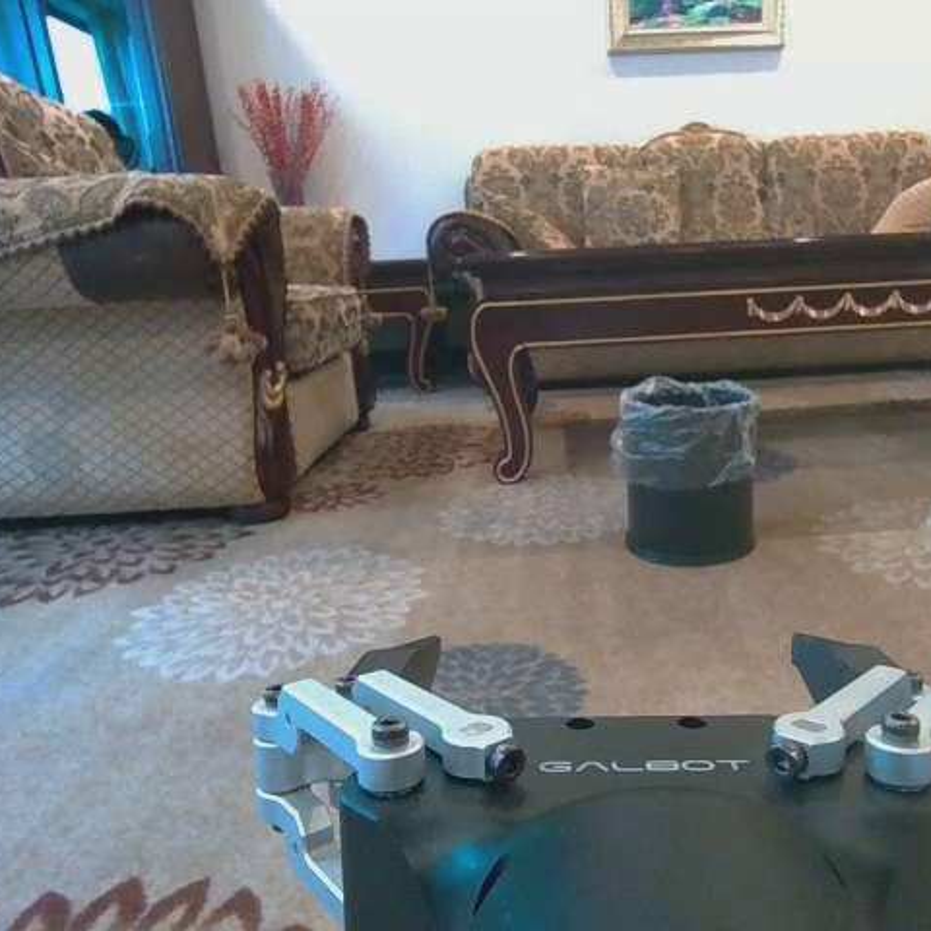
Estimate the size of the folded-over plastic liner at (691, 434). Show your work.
Real size: about 21.8 cm
Endpoints: (616, 431), (755, 437)
Apparent size = sqrt((755 - 616)^2 + (437 - 431)^2) = 139 px
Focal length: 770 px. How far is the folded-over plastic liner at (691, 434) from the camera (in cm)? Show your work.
Distance = focal length * real size / apparent size = 770 * 21.8 / 139 = 120.8 cm
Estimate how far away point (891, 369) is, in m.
2.97
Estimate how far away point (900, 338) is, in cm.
277.0
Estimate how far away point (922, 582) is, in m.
1.15
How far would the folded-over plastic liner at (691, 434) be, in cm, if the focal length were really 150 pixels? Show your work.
Distance = focal length * real size / apparent size = 150 * 21.8 / 139 = 23.5 cm
